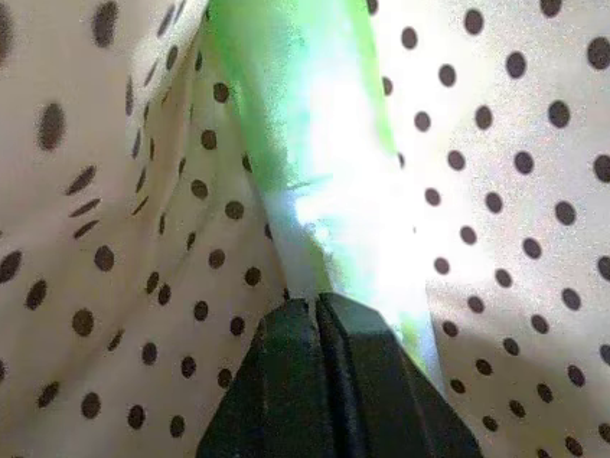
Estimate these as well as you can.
- the spot at x=94, y=308 ↔ the bright green marker near x=302, y=108 distance: 5.0 centimetres
- depth at the bright green marker near x=302, y=108: 10.3 centimetres
- the spot at x=431, y=300 observed depth: 11.9 centimetres
- range to the spot at x=607, y=239: 9.7 centimetres
- camera range to the spot at x=94, y=308: 9.3 centimetres
- camera range to the spot at x=508, y=18: 9.7 centimetres
- spatial distance the spot at x=431, y=300 to the spot at x=607, y=239: 3.5 centimetres
- sensor-to-spot at x=460, y=231 distance: 11.1 centimetres
